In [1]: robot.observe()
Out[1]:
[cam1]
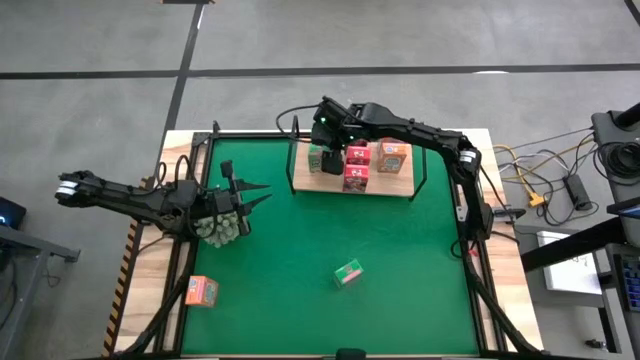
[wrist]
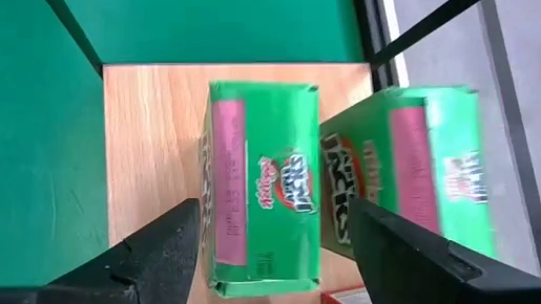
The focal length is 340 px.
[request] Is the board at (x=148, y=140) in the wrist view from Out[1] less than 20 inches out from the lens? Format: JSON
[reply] {"result": true}
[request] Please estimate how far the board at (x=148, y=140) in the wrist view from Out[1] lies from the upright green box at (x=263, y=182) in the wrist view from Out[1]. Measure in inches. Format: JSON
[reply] {"result_in": 5.4}
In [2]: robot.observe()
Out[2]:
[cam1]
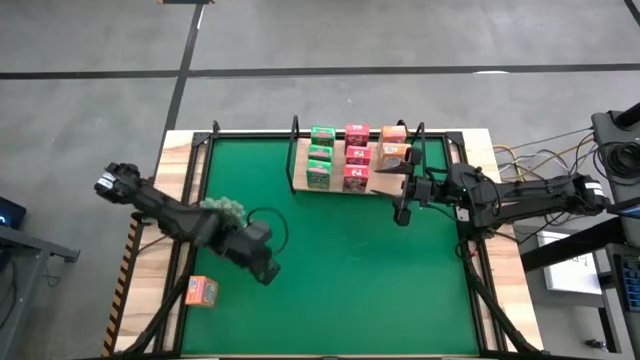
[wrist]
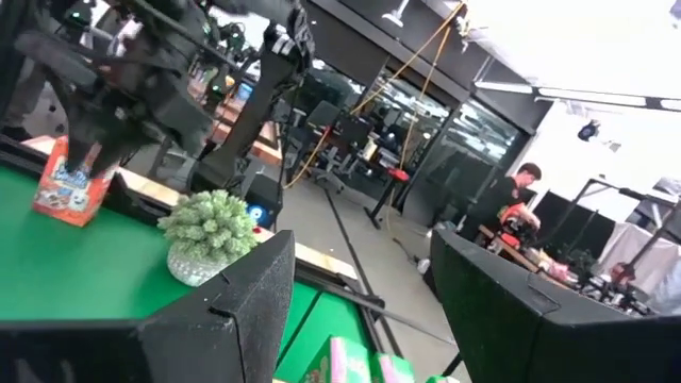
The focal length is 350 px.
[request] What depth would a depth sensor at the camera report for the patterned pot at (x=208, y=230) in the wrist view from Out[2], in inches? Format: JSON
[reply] {"result_in": 19.2}
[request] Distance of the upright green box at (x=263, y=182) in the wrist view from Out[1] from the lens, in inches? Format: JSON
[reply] {"result_in": 4.5}
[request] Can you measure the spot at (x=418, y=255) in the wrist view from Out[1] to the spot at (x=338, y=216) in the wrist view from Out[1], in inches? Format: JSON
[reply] {"result_in": 4.2}
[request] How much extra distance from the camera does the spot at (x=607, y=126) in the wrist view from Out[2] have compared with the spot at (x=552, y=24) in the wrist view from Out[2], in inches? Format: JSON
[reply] {"result_in": 44.4}
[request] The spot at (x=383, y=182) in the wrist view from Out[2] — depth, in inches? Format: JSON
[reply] {"result_in": 187.3}
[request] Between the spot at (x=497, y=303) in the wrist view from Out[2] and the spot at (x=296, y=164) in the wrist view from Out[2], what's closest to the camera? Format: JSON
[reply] {"result": "spot at (x=497, y=303) in the wrist view from Out[2]"}
